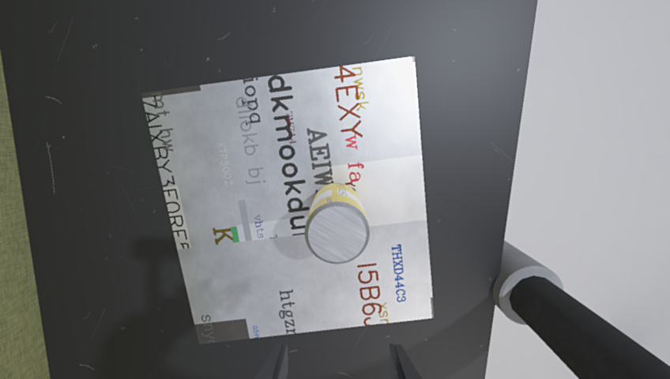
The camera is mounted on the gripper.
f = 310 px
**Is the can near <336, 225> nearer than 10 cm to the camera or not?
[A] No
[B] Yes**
[A] No

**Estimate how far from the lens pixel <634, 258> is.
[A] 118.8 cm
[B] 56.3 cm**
[A] 118.8 cm

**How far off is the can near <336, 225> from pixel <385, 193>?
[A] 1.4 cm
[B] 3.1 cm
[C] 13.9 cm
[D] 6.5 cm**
[C] 13.9 cm

